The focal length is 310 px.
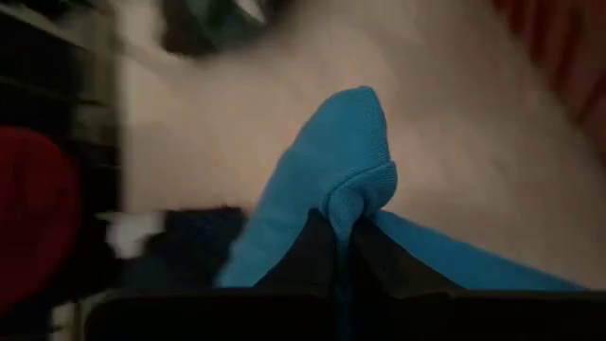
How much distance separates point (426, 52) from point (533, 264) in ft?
0.796

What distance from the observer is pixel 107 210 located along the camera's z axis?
21.93 inches

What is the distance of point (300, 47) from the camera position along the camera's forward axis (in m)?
0.431

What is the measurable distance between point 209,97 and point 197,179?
13.6cm

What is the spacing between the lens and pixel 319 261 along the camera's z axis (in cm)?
6.9

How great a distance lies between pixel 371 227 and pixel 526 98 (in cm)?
30.0

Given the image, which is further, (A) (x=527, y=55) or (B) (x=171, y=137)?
(B) (x=171, y=137)

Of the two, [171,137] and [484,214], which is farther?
[171,137]

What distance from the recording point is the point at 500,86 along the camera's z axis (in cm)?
30.9

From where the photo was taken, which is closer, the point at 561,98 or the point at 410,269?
the point at 410,269

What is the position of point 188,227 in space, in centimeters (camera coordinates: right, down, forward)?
(-15.5, 7.5, 41.1)

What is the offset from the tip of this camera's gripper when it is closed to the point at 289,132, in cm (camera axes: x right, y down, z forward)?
(-3.1, -7.3, 30.8)

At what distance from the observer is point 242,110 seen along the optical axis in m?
0.462

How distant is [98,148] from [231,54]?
0.304 metres

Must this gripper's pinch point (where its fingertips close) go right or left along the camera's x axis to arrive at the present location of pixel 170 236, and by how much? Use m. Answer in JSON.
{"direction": "left", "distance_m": 0.182}

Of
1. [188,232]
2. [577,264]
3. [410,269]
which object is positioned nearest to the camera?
[410,269]

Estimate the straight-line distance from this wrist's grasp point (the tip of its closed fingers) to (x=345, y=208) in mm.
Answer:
16

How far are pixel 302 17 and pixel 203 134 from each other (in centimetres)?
23.4

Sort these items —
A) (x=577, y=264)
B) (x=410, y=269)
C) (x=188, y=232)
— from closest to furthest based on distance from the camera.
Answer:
(x=410, y=269), (x=577, y=264), (x=188, y=232)

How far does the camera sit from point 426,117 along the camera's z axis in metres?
0.338

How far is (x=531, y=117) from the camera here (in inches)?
11.51

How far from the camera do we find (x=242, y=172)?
0.441 metres

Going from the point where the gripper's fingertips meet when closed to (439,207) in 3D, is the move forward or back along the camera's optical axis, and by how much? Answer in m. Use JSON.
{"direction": "forward", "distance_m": 0.207}

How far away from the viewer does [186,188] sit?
0.489 meters

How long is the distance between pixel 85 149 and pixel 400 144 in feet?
1.767

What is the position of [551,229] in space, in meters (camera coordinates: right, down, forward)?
(0.221, 0.051, 0.271)

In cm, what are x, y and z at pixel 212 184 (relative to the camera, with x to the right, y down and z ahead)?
(-13.8, 1.8, 46.4)
